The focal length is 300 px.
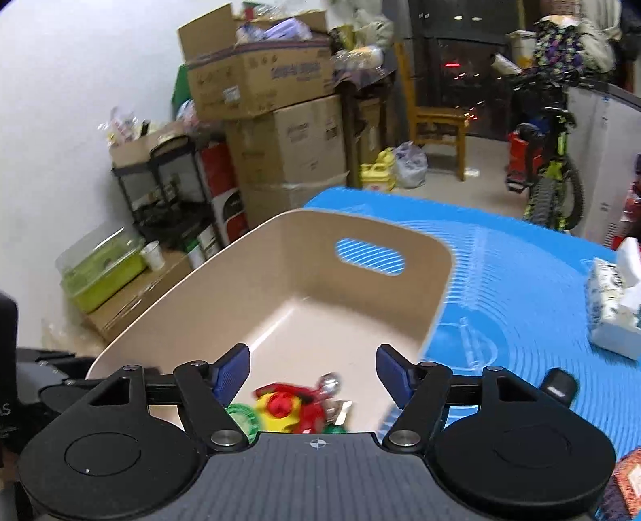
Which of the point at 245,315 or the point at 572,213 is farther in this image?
the point at 572,213

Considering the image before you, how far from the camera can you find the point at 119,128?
78.7 cm

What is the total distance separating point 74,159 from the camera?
0.828 meters

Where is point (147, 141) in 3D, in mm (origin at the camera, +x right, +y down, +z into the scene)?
(-535, -379, 777)

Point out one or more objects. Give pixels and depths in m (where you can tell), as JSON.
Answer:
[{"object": "tissue pack", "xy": [615, 296]}, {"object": "bin", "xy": [320, 288], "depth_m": 0.373}]

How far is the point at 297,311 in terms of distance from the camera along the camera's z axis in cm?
37.1

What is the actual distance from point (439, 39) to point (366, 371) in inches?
122.88

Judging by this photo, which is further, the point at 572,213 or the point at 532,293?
the point at 572,213

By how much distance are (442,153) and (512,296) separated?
2183mm

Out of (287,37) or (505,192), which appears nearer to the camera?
(287,37)

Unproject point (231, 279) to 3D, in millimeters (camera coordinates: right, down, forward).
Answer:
(-91, 18, 300)

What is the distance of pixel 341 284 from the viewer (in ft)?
1.175

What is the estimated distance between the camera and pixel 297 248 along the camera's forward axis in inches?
13.95

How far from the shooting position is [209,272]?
0.275 meters

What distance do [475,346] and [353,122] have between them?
3.758ft

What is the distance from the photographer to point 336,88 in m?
1.064

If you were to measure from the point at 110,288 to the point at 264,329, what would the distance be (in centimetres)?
78.4

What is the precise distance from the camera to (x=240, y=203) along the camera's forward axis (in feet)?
3.852
